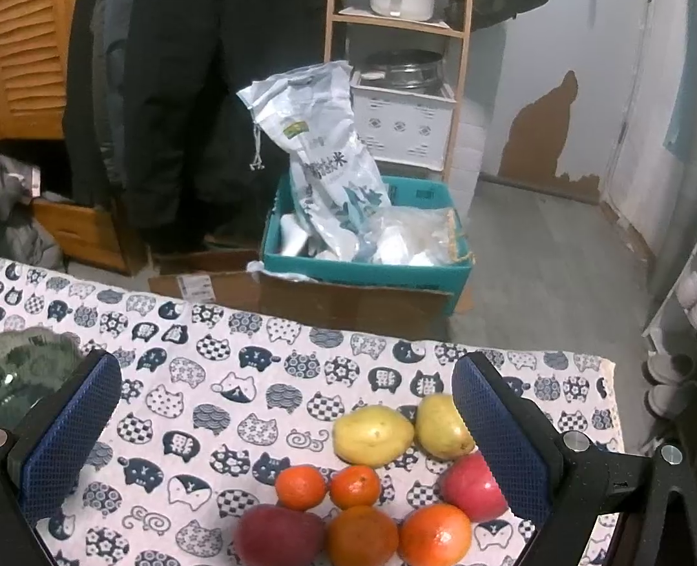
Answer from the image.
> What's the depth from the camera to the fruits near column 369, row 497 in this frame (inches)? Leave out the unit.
13.0
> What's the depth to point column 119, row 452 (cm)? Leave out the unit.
32.5
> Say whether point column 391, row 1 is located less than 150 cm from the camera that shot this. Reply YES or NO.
YES
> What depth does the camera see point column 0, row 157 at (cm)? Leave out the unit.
76.8
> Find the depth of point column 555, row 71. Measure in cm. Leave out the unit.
131.8
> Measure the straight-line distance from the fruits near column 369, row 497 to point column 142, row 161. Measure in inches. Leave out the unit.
25.1
